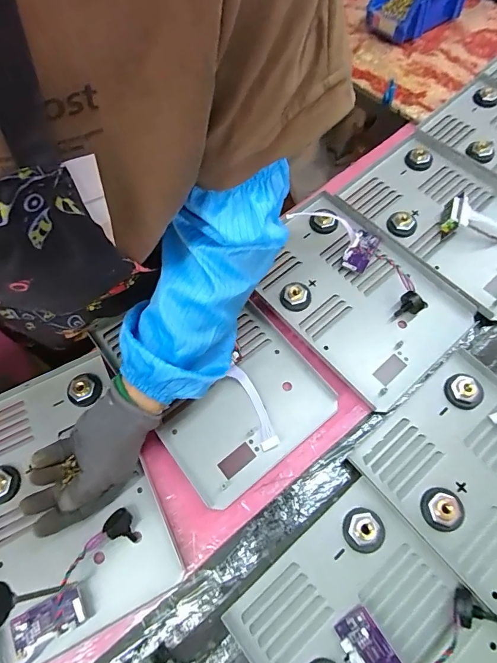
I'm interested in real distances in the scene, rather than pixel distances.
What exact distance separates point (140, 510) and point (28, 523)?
128mm

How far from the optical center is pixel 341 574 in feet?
1.179

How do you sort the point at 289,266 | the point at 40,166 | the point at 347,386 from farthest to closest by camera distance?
the point at 289,266
the point at 347,386
the point at 40,166

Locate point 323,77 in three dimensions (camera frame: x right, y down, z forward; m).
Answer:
(0.043, -0.146, 0.224)

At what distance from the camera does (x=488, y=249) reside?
0.517m

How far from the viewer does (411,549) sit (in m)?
0.365

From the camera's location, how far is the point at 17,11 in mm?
137

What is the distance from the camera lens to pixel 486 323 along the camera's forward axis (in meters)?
0.471

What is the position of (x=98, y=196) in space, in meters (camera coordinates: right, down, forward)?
(-0.088, -0.079, 0.228)

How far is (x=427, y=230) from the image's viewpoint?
0.533 meters

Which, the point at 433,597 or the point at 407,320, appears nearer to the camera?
the point at 433,597

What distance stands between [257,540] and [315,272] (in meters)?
0.320

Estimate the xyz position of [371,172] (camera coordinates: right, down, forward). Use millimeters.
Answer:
(181, -233, 574)

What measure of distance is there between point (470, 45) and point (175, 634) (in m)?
0.988

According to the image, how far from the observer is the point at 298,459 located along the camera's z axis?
41.8 centimetres

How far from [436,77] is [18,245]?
0.745 m

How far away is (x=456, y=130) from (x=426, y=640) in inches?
26.02

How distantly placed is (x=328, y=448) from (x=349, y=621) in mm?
150

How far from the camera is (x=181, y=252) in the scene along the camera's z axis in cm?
33.7

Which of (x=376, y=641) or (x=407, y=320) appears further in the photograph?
(x=407, y=320)

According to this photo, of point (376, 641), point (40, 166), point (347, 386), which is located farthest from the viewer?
point (347, 386)

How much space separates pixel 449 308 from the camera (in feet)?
1.610

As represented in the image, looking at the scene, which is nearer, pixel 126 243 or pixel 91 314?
pixel 126 243
